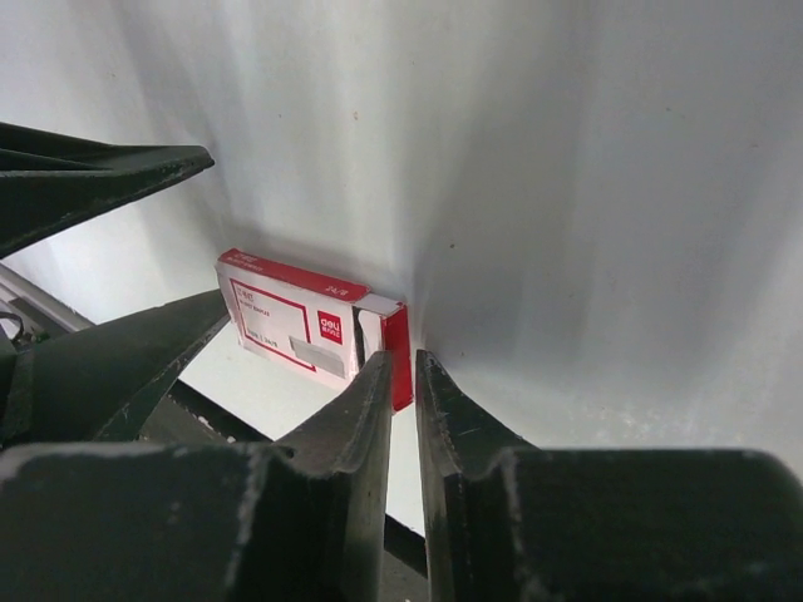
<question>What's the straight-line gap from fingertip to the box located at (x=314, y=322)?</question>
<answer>Around 1.2 inches.</answer>
